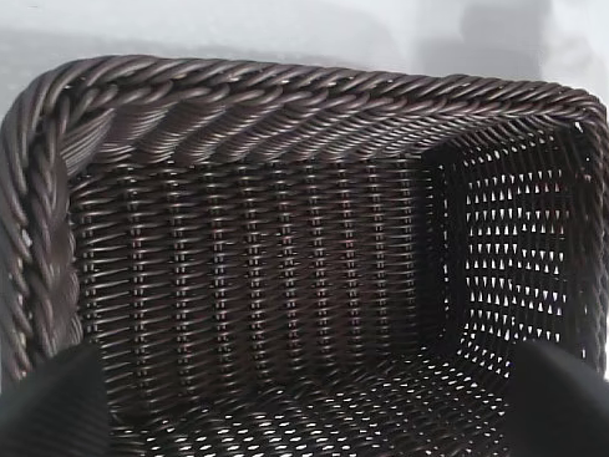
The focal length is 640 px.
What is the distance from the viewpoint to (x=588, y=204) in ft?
1.027

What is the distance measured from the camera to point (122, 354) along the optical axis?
0.292 meters

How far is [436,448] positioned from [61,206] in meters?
0.202

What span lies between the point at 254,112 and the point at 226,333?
0.129 meters

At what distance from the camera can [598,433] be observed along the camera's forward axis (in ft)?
0.309

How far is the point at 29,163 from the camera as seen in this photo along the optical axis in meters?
0.179

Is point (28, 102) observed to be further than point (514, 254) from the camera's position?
No

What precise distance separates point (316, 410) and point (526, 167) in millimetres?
165

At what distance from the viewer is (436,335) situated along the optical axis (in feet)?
1.266

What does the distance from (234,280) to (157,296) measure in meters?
0.040

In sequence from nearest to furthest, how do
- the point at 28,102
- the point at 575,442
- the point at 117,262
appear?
the point at 575,442, the point at 28,102, the point at 117,262

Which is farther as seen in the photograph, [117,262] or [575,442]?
[117,262]

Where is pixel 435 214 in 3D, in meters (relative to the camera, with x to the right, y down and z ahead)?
(0.077, -0.008, 0.380)

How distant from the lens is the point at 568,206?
32.0cm

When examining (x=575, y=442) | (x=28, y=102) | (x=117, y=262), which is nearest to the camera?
(x=575, y=442)

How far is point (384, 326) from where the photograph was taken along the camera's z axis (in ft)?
1.205

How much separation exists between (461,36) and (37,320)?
1.063ft

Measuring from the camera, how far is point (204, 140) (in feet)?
0.870

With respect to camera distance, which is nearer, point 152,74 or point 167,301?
point 152,74

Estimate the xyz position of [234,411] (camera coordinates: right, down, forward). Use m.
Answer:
(-0.034, 0.088, 0.311)

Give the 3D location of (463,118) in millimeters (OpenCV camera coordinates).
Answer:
(69, -47, 279)

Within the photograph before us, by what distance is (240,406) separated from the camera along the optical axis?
0.315 metres

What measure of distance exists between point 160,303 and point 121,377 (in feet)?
0.122
